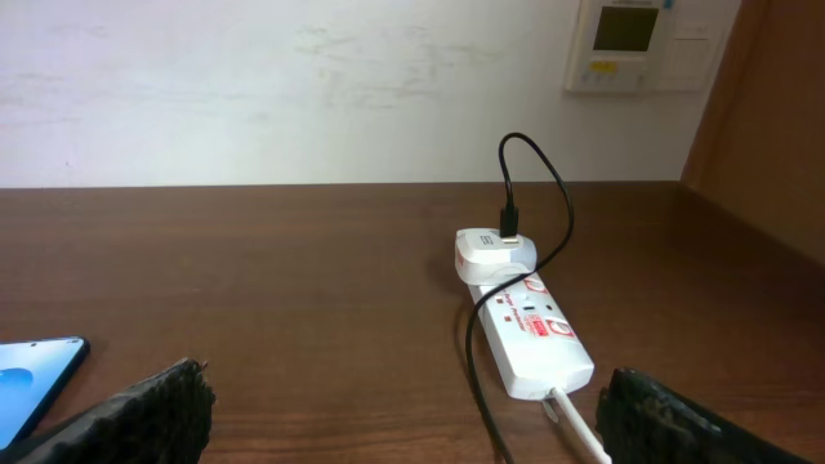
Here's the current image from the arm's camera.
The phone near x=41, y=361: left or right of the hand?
The answer is left.
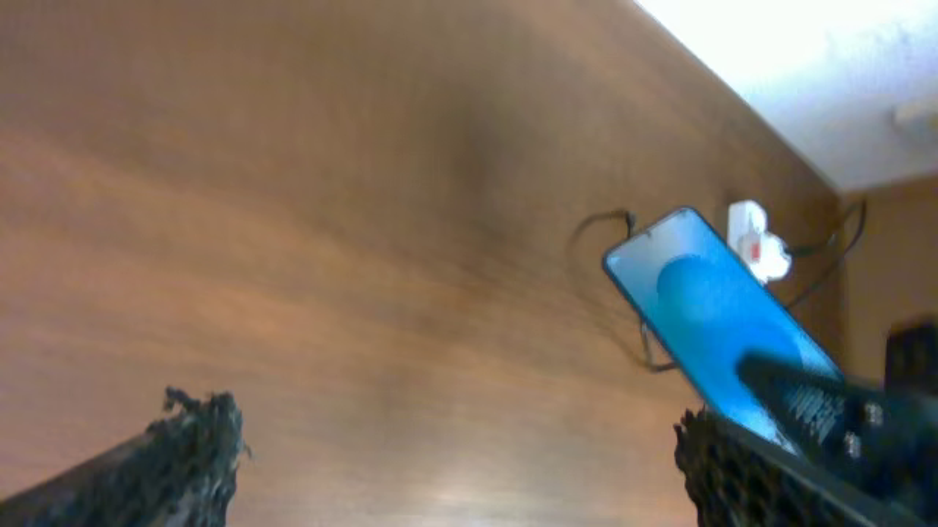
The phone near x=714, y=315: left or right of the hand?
The answer is right.
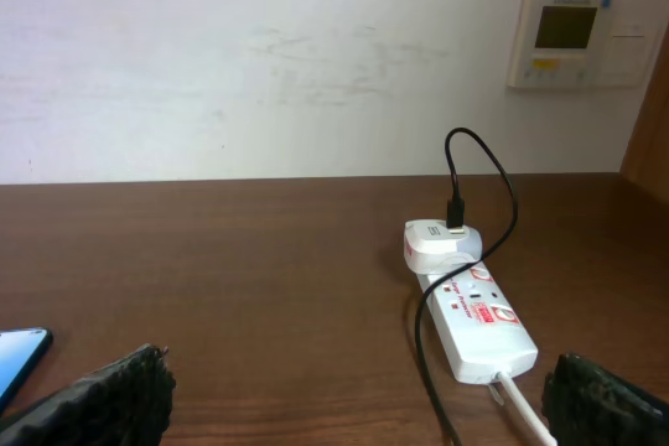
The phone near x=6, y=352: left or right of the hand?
The answer is left.
